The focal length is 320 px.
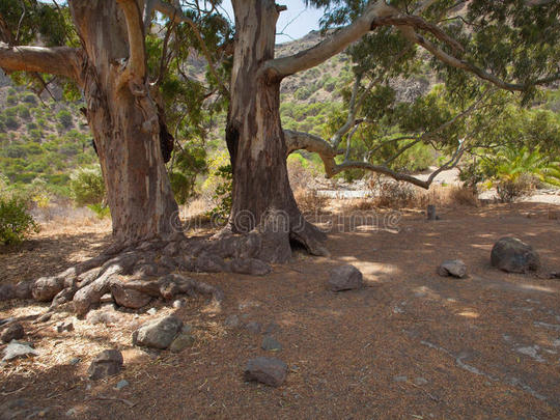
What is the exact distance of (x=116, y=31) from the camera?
12.0 feet

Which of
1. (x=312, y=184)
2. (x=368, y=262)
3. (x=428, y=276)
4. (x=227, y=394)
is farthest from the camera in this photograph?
(x=312, y=184)

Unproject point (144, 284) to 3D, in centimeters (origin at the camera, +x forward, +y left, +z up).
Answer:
(273, 115, -64)

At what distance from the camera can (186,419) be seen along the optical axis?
1.43 meters

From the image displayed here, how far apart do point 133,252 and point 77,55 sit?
2.42 m

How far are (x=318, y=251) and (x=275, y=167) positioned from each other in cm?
127

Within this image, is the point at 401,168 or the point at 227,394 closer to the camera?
the point at 227,394

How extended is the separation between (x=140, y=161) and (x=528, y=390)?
376 cm

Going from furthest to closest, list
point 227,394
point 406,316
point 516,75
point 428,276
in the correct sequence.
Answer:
point 516,75 > point 428,276 > point 406,316 > point 227,394

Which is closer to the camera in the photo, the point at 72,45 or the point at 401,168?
the point at 72,45

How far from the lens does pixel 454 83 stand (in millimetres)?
7482

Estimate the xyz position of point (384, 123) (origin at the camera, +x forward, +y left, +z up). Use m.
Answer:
(9.03, -3.03, 2.50)

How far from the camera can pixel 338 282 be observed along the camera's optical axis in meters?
2.85

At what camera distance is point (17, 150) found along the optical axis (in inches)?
1092

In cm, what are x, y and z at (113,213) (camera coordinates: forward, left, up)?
(372, 192, -4)

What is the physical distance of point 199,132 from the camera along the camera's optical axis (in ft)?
27.9

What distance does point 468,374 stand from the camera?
1.62 m

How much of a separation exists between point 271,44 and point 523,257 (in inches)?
157

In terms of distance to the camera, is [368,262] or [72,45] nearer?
[368,262]

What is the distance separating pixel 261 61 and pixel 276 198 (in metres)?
1.84

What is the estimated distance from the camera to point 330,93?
130ft

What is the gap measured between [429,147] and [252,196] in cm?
2075

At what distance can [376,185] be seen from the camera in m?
9.84
